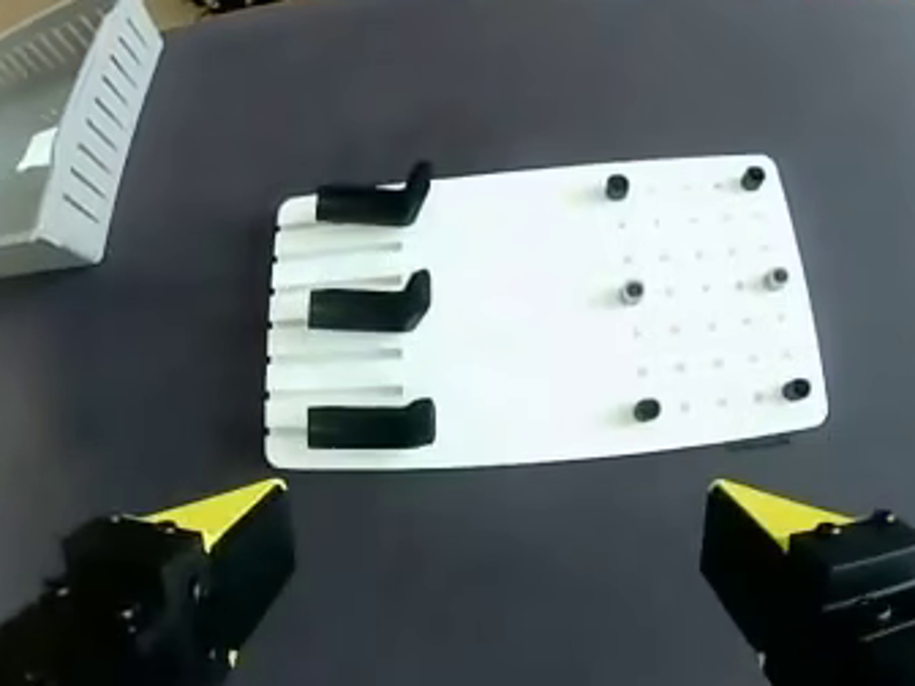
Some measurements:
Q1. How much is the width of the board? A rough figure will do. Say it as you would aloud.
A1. Six inches.

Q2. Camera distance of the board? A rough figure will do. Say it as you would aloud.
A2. Twelve inches.

